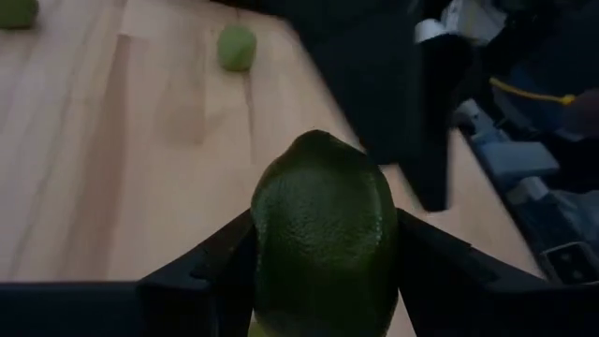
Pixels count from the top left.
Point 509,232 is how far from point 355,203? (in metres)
Roughly 0.386 m.

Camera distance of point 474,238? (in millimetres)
About 350 mm from the camera.

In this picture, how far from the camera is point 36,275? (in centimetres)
It's about 19.0 cm away.

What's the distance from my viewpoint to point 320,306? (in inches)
The camera is 3.3 in from point 320,306.

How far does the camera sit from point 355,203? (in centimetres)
Maybe 8.7 cm.

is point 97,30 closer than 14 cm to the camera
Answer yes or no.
no

